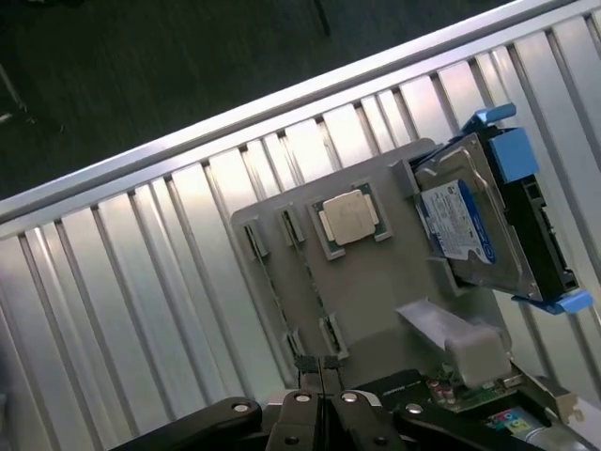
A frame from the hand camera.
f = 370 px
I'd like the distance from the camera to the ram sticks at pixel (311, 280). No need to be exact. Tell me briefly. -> It's about 35 centimetres away.
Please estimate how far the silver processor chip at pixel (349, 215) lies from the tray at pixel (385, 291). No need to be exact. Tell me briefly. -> ~8 centimetres
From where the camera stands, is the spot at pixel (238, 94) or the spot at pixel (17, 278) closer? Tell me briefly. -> The spot at pixel (17, 278) is in front.
